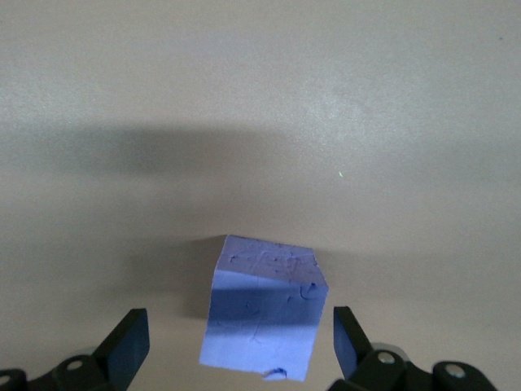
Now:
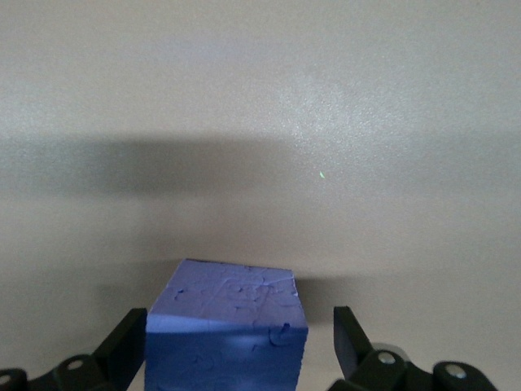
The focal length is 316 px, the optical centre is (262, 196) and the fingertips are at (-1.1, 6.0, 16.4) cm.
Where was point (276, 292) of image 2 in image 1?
[302, 263]
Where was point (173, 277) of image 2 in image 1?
[224, 247]
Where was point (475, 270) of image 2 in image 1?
[459, 255]
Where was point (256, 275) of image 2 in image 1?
[285, 250]
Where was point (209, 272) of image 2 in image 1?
[250, 245]
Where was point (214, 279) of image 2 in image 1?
[255, 251]
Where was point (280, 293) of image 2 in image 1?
[305, 264]
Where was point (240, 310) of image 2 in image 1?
[278, 272]
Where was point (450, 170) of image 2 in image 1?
[443, 175]
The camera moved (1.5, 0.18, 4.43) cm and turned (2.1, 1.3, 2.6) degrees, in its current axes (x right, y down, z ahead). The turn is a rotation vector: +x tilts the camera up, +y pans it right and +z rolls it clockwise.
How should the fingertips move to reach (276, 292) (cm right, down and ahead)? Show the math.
Same point in image 1: (302, 263)
Lens distortion: small
Without the rotation = (302, 263) rotated by (-2.1, -1.3, -2.6) degrees = (298, 273)
Shift in x = 298 - 276 = 22 px
Pixels from centre = 298 - 262 = 36 px
Depth = (focal length · move right - pixels from centre · move ahead) / shift = (316 · 1.5 - 36 · 4.43) / 22 = (474 - 159.48) / 22 = 314.52 / 22 = 14.3 cm
Right of the camera = (x - centre x) · depth / focal length = (276 - 262) · 14.3 / 316 = 0.6 cm
Down from the camera = (y - centre y) · depth / focal length = (292 - 196) · 14.3 / 316 = 4.3 cm
From the fingertips = (right, down, depth) - fingertips = (0.6, 4.3, 14.3) - (-1.1, 6.0, 16.4) = (1.7, -1.7, -2.1) cm
Is that point where the fingertips would close? no
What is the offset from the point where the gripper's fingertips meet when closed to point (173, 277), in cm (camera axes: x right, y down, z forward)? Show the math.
Same point in image 1: (224, 247)
Lens distortion: small
Without the rotation = (224, 247) rotated by (-2.1, -1.3, -2.6) degrees = (219, 261)
Shift in x = 219 - 173 = 46 px
Pixels from centre = 219 - 262 = -43 px
Depth = (focal length · move right - pixels from centre · move ahead) / shift = (316 · 1.5 - (-43) · 4.43) / 46 = (474 - (-190.49)) / 46 = 664.49 / 46 = 14.4 cm
Right of the camera = (x - centre x) · depth / focal length = (173 - 262) · 14.4 / 316 = -4.1 cm
Down from the camera = (y - centre y) · depth / focal length = (277 - 196) · 14.4 / 316 = 3.7 cm
From the fingertips = (right, down, depth) - fingertips = (-4.1, 3.7, 14.4) - (-1.1, 6.0, 16.4) = (-3.0, -2.3, -2.0) cm
Is that point where the fingertips would close? no
